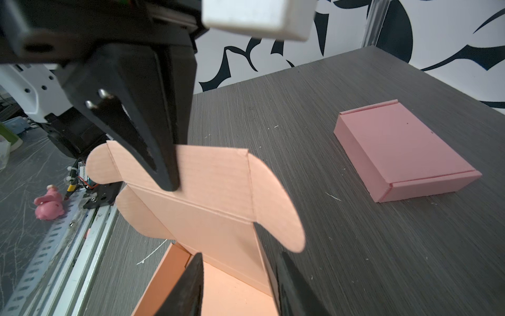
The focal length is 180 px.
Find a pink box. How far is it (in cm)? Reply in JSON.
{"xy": [407, 165], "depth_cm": 23.6}
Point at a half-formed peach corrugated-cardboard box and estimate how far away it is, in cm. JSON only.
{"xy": [230, 193], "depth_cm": 9.6}
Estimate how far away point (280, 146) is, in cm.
36.0
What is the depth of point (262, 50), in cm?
58.7
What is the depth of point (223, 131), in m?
0.426
